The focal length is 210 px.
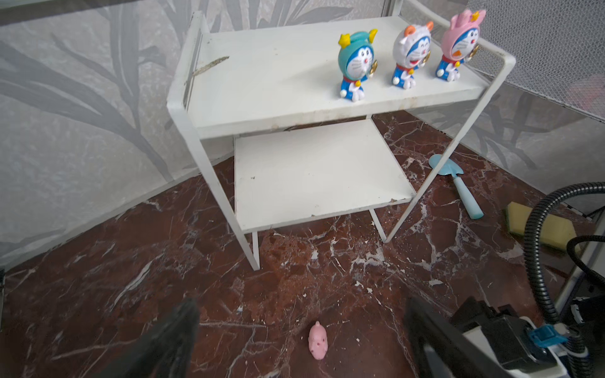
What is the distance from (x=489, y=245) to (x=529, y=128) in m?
0.345

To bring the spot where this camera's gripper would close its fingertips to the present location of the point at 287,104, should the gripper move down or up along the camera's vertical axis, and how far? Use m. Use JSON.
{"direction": "up", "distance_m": 0.122}

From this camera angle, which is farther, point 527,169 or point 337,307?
point 527,169

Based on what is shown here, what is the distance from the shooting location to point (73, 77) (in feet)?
1.223

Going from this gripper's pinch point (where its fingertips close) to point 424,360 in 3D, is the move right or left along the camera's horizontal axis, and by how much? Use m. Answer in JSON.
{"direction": "right", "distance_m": 0.048}

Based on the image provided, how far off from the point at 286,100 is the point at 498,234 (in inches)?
22.27

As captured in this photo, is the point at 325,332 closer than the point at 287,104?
No

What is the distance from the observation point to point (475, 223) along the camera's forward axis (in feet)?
1.619

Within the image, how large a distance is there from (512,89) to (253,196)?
71.7 cm

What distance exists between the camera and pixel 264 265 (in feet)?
1.467

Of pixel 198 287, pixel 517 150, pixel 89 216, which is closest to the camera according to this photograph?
pixel 198 287

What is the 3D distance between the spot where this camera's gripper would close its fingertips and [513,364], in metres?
0.197

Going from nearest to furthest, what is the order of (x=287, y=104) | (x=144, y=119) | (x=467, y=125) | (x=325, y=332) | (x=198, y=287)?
(x=287, y=104) < (x=467, y=125) < (x=325, y=332) < (x=198, y=287) < (x=144, y=119)

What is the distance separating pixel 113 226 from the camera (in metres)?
0.505

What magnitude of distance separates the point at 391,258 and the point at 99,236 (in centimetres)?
66.3

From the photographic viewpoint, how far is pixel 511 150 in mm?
614

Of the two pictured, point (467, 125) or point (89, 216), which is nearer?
point (467, 125)

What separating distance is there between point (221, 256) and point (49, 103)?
39.8 centimetres

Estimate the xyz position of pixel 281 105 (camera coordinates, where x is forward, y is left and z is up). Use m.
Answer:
(0.191, 0.018, 0.069)

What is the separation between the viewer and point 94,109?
41.5 cm

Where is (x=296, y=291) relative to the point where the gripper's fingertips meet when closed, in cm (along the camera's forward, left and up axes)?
(32.3, 0.8, -13.9)

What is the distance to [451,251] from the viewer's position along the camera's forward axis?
0.456 m

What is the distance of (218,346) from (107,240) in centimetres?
35.4

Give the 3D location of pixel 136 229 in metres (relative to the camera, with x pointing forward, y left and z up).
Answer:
(0.499, 0.388, -0.091)

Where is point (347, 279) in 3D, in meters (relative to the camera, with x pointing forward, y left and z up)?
(0.429, -0.092, -0.173)

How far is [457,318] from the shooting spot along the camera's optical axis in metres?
0.272

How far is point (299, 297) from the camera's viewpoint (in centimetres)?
41.1
